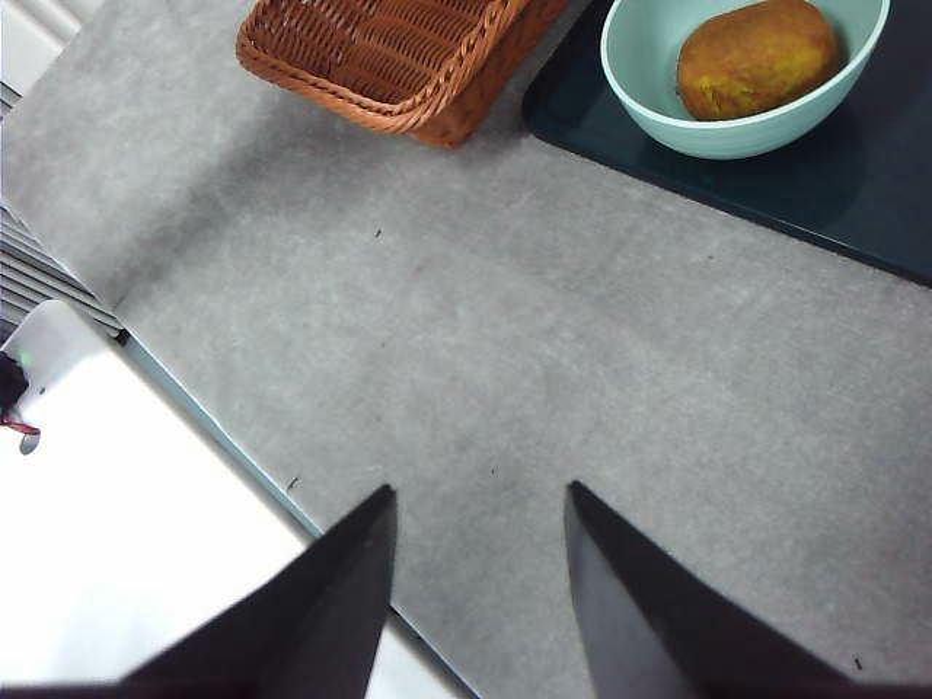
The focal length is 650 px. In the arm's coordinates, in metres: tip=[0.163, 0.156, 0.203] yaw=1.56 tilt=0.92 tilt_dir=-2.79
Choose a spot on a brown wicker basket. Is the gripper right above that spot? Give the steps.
Brown wicker basket: pixel (418, 66)
Going straight down, the gripper lands at: (659, 603)
Offset right in the picture ≈ -0.112 m
Offset up in the picture ≈ 0.331 m
Picture right, in the arm's axes = (cos(yaw), sin(yaw)) = (cos(1.56), sin(1.56)) = (0.011, 1.000)
Picture up, in the arm's axes = (-sin(yaw), cos(yaw)) = (-1.000, 0.011)
Move = offset right × picture right + offset up × picture up = -0.112 × (0.011, 1.000) + 0.331 × (-1.000, 0.011) = (-0.332, -0.108) m
New position = tip + move = (0.163, 0.156) + (-0.332, -0.108) = (-0.169, 0.048) m
Distance to move = √((-0.332)² + (-0.108)²) = 0.349 m
Lined up (within 0.02 m)? 0.349 ≥ 0.02, so no
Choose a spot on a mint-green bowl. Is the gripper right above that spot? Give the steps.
Mint-green bowl: pixel (645, 32)
Going straight down, the gripper lands at: (659, 603)
Offset right in the picture ≈ 0.033 m, after correcting for the viewing angle (in raw pixels, the point is left of the landing spot)
Offset up in the picture ≈ 0.261 m
Picture right, in the arm's axes = (cos(yaw), sin(yaw)) = (cos(1.56), sin(1.56)) = (0.011, 1.000)
Picture up, in the arm's axes = (-sin(yaw), cos(yaw)) = (-1.000, 0.011)
Move = offset right × picture right + offset up × picture up = 0.033 × (0.011, 1.000) + 0.261 × (-1.000, 0.011) = (-0.261, 0.036) m
New position = tip + move = (0.163, 0.156) + (-0.261, 0.036) = (-0.098, 0.192) m
Distance to move = √((-0.261)² + 0.036²) = 0.263 m
Lined up (within 0.02 m)? 0.263 ≥ 0.02, so no
